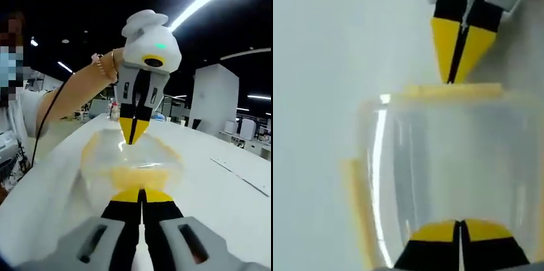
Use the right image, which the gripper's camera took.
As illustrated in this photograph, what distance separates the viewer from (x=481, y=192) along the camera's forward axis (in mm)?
188

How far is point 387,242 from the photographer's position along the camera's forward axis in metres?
0.212

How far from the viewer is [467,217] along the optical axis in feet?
0.627

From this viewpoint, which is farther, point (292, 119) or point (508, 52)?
point (292, 119)

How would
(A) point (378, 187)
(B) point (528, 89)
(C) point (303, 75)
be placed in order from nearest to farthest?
(B) point (528, 89) → (A) point (378, 187) → (C) point (303, 75)

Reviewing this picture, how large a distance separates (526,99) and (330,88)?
229 mm

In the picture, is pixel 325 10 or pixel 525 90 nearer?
pixel 525 90

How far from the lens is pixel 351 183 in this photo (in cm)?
21.5

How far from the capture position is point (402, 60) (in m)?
0.205

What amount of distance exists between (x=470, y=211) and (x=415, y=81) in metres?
0.150

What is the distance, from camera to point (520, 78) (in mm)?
177

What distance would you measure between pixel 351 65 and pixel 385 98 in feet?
0.207

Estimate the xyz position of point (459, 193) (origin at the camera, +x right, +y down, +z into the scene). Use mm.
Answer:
(51, 62, 193)

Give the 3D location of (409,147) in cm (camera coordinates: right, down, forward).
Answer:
(0.1, 1.2, 20.4)

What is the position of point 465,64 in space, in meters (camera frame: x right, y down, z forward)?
(0.038, -0.050, 0.124)

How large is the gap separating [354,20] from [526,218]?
32.3cm

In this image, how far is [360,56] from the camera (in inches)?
8.51

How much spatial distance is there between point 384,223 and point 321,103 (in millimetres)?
162

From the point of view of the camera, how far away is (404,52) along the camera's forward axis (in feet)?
0.670

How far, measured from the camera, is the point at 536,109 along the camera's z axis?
6.83 inches

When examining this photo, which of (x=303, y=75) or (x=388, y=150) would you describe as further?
(x=303, y=75)

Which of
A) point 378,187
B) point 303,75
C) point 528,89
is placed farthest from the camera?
point 303,75

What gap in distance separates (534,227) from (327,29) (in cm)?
37.0
